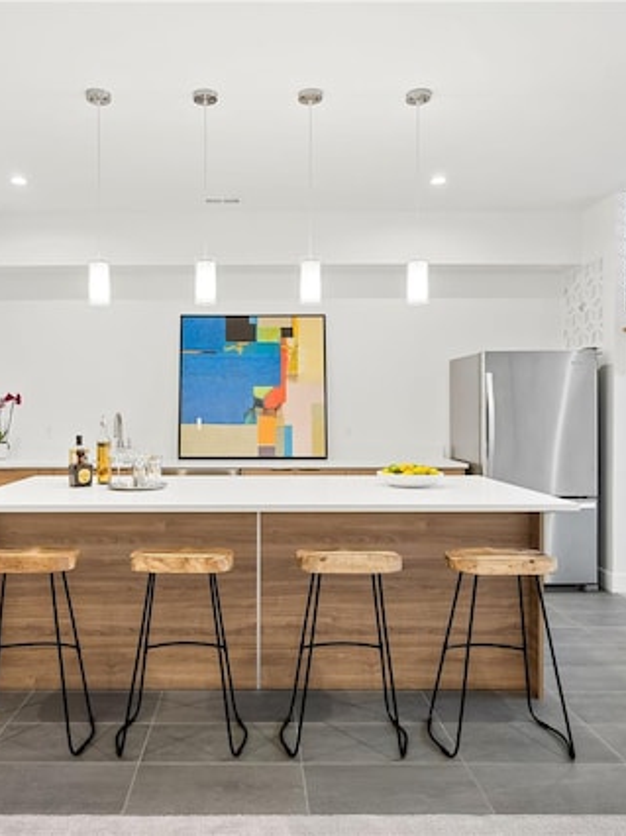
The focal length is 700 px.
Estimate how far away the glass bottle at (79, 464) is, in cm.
334.4
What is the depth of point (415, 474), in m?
3.40
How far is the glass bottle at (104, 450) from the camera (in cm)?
361.3
